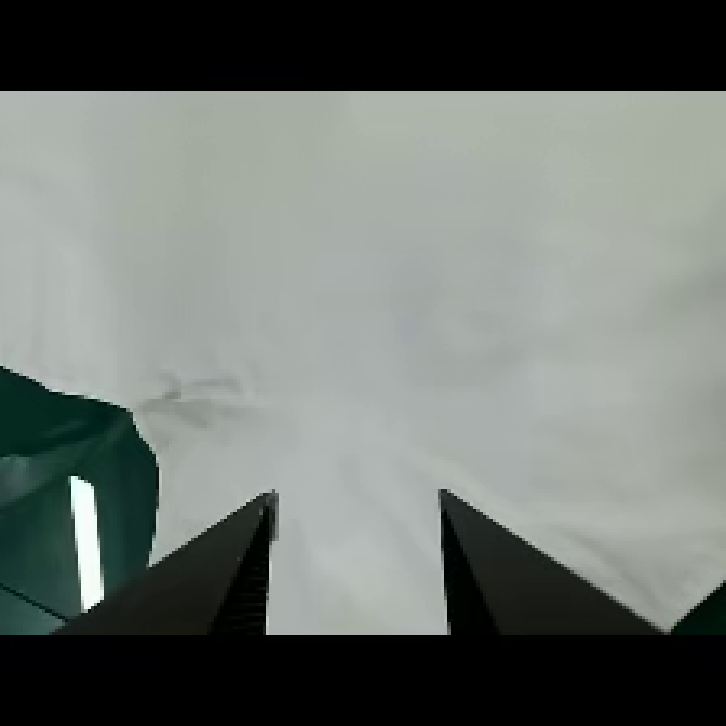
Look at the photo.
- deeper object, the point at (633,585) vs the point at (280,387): The point at (280,387).
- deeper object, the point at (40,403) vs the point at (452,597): The point at (40,403).
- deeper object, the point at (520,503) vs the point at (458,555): The point at (520,503).
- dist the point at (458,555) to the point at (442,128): 16.0 centimeters.
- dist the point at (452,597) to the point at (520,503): 13.7 centimeters.
